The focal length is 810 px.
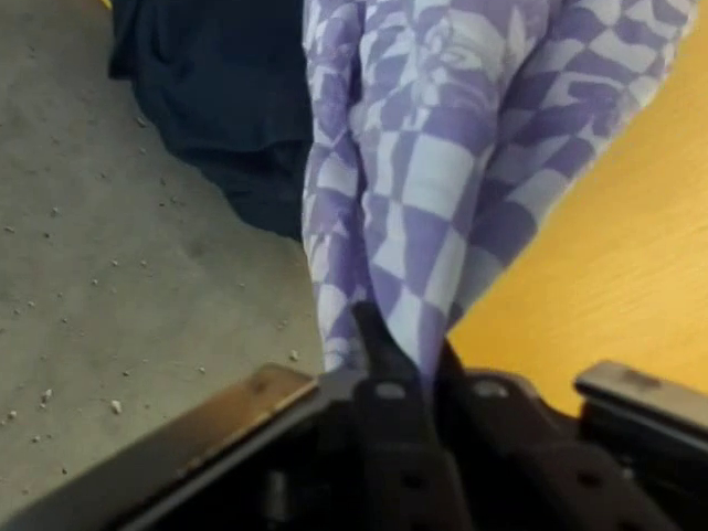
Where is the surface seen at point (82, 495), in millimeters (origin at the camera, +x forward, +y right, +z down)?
(95, -33, 28)

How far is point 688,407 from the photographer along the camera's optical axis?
0.417ft

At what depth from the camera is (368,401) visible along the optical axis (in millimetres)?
124

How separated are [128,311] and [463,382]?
0.389 meters

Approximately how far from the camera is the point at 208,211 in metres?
0.602

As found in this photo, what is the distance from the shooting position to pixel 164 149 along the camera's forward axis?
59.4 cm

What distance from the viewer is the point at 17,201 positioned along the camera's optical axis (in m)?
0.454

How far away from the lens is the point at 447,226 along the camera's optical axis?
15.8 centimetres

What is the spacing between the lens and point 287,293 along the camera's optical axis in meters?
0.639

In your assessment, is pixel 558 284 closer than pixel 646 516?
No

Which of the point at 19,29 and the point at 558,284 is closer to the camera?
the point at 19,29

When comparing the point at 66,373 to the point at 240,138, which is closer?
the point at 66,373

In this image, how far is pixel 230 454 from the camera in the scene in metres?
0.107

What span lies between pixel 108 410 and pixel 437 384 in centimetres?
34.6

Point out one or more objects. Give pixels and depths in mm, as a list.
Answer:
- dark blue shirt (235, 22): 554 mm

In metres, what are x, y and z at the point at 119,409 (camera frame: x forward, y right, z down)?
(0.450, -0.134, 0.082)

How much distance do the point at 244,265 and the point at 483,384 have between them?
19.21 inches
